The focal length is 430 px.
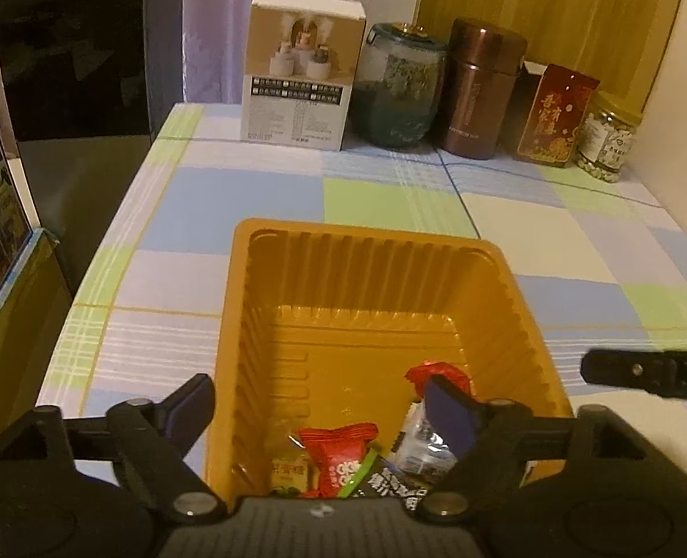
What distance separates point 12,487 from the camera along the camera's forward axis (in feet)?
0.164

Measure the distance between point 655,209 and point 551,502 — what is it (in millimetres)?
781

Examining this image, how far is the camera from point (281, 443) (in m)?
0.251

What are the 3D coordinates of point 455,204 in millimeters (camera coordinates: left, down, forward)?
(-136, -89, 501)

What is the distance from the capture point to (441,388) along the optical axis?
0.429ft

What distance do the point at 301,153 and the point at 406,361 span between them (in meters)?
0.315

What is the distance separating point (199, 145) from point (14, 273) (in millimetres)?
491

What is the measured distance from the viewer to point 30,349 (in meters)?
0.690

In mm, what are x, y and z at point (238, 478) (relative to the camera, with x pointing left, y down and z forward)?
(49, 95, 184)

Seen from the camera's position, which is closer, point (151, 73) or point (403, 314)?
point (403, 314)

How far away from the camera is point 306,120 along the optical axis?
506mm

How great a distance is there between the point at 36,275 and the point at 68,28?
0.498 m

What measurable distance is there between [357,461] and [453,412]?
0.125m

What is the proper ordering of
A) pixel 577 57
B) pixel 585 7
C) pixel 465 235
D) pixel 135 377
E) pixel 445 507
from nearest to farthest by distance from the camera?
pixel 445 507, pixel 135 377, pixel 465 235, pixel 585 7, pixel 577 57

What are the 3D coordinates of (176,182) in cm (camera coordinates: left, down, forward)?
(18.2, -10.6, 43.7)

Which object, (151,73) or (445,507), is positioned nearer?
(445,507)

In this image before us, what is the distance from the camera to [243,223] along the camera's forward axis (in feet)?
0.988

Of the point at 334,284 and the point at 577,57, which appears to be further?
the point at 577,57

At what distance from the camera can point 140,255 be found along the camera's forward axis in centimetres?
35.1

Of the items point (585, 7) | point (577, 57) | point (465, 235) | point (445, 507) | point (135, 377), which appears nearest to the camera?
point (445, 507)

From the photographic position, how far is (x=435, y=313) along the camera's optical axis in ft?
1.182

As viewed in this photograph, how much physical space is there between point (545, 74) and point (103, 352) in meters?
0.626

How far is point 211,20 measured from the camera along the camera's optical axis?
47.47 inches
